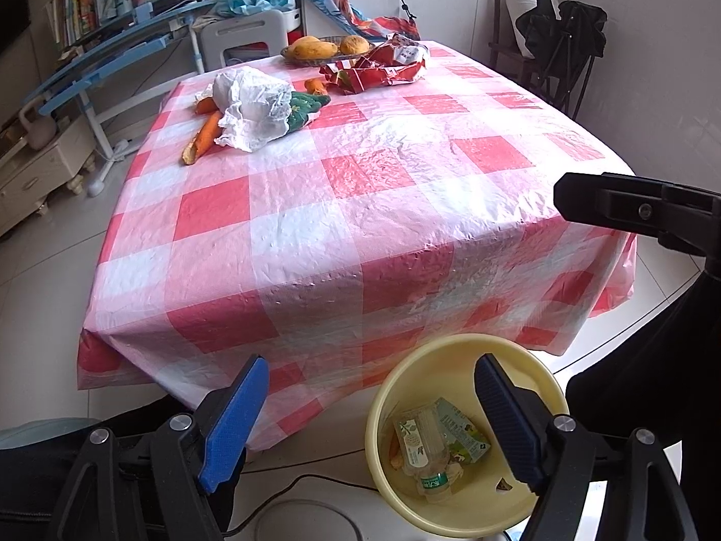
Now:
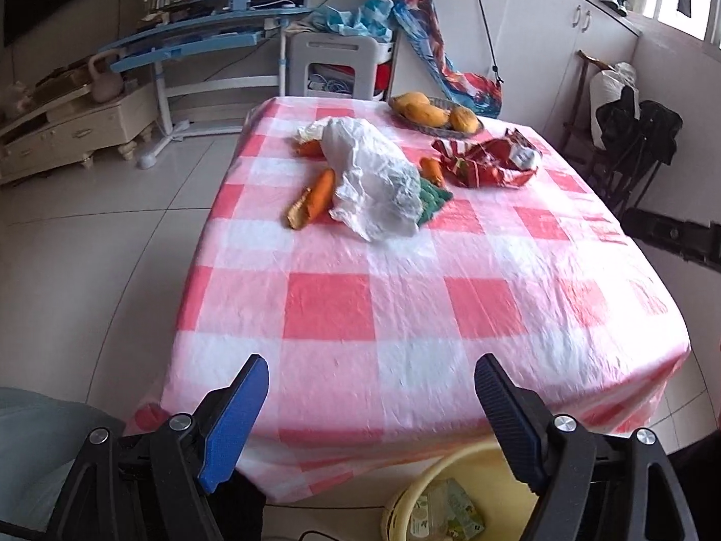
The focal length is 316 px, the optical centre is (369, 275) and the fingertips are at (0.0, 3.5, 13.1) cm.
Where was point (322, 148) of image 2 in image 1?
[214, 101]
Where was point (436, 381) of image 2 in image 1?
[306, 237]
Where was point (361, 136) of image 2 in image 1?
[241, 77]
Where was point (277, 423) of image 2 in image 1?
[164, 307]
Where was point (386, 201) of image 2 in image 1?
[264, 117]
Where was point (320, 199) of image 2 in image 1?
[207, 135]
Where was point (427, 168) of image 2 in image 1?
[309, 86]
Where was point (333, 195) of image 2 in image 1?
[217, 127]
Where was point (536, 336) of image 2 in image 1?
[426, 185]
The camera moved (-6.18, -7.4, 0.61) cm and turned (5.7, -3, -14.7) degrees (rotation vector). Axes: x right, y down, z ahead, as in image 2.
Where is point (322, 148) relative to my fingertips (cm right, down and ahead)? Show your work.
In image 1: (214, 101)
Lens distortion: too large to triangulate
Depth ≈ 32.0 cm
Right of the camera ≈ -5.1 cm
Down from the camera ≈ -13.8 cm
From the fingertips = (right, down, depth) - fingertips = (-5.1, -13.8, 32.0) - (0.0, 3.5, 13.1) = (-5.1, -17.3, 18.9) cm
If I closed now, would that point be between the fingertips? no
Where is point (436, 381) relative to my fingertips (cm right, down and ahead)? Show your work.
In image 1: (306, 237)
Lens distortion: small
Corrected for the turn = (306, 237) rotated by (-5.7, 3, 14.7) degrees = (331, 256)
Shift in y = 256 - 381 = -125 px
Pixels from centre = 256 - 275 = -19 px
Depth = (focal length * move down - pixels from centre * move ahead) / shift = (316 * (-7.4) - (-19) * 0.61) / (-125) = (-2338.4 - (-11.59)) / (-125) = -2326.81 / (-125) = 18.6 cm
Right of the camera ≈ 4.2 cm
Down from the camera ≈ 6.6 cm
From the fingertips = (right, down, depth) - fingertips = (4.2, 6.6, 18.6) - (0.0, 3.5, 13.1) = (4.2, 3.1, 5.5) cm
If I closed now, would that point be between the fingertips? no
